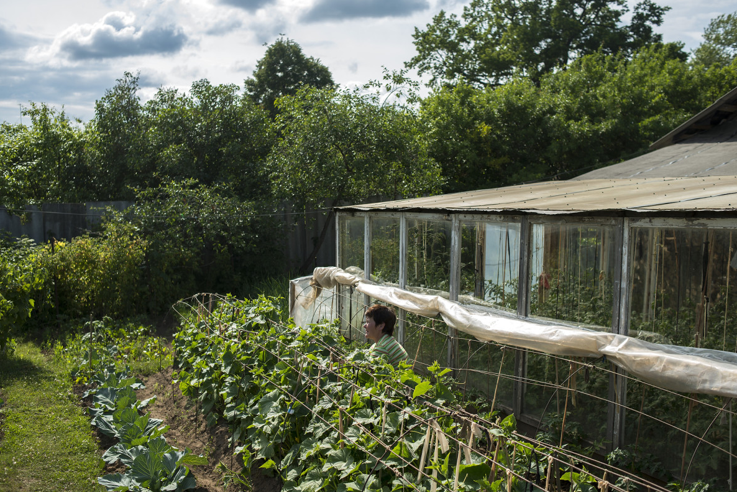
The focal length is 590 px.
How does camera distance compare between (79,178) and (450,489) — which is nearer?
(450,489)

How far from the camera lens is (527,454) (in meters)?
3.39

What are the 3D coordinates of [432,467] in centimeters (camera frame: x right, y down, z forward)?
(32, 110, 295)

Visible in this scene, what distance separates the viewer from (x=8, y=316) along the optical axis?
687 cm

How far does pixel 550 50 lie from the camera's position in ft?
76.7

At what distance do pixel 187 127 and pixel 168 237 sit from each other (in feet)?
11.2

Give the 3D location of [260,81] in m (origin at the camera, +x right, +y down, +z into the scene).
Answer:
(-4.22, -6.44, 23.27)

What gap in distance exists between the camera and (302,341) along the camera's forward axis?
16.5 ft

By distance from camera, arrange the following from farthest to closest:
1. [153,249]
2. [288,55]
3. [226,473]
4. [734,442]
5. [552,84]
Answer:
1. [288,55]
2. [552,84]
3. [153,249]
4. [226,473]
5. [734,442]

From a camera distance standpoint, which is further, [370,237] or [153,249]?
[153,249]

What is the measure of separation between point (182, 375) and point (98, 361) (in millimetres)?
1498

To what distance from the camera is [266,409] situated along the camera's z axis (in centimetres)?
425

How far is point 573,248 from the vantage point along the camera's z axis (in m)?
4.79

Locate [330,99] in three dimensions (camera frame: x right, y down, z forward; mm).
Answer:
(-729, -2840, 11551)

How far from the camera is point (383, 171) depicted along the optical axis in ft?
38.2

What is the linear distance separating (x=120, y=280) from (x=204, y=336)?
4028 millimetres

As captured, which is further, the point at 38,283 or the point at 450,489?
the point at 38,283

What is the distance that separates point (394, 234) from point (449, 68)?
1792 cm

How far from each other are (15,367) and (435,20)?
67.4ft

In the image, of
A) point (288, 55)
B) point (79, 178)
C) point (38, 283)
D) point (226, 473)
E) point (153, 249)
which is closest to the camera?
point (226, 473)

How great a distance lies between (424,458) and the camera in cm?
300

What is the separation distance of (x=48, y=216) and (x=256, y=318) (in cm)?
743

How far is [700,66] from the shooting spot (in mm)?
17564
